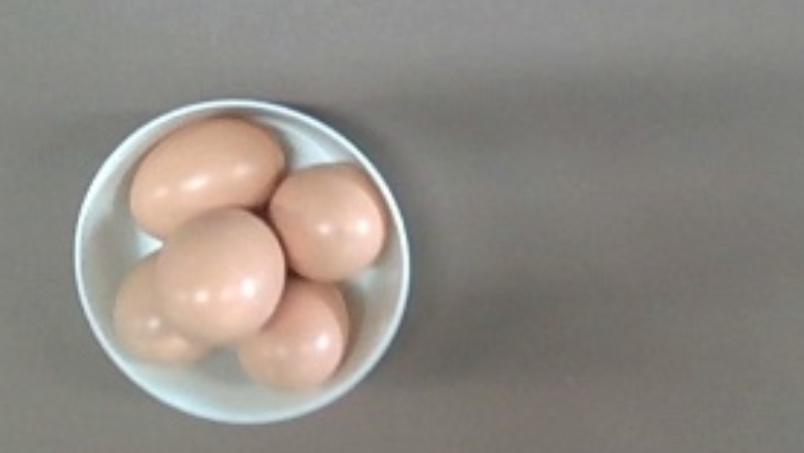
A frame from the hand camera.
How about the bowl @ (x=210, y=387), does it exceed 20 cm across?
no
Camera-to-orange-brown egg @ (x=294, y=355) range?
39.8 cm
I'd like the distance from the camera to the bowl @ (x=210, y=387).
41.2 cm
